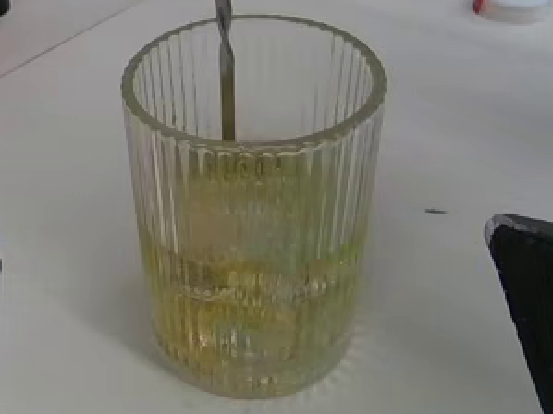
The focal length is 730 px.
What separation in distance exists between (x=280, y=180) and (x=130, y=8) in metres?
0.297

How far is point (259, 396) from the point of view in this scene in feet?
0.743

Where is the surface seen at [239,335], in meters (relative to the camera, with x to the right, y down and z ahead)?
(-0.011, 0.036, 0.209)

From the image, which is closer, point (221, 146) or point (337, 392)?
point (221, 146)

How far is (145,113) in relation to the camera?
181 mm

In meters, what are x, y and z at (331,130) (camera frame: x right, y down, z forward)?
(0.012, -0.018, 0.173)

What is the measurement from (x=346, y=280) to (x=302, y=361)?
0.093ft

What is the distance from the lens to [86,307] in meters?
0.252

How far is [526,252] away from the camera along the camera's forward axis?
97mm

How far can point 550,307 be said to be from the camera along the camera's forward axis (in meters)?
0.092

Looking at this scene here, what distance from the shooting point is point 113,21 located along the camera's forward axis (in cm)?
42.2

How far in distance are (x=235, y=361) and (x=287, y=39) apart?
0.312ft

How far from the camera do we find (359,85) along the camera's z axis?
199 mm

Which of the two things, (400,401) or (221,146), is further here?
(400,401)

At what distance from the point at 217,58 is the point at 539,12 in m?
0.261

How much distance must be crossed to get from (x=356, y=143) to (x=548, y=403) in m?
0.096

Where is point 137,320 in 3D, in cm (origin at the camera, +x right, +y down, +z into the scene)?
(-4.8, 3.9, 24.9)

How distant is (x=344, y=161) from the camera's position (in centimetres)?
18.1

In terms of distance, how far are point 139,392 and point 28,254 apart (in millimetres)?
78

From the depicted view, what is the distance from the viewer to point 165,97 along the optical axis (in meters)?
0.206
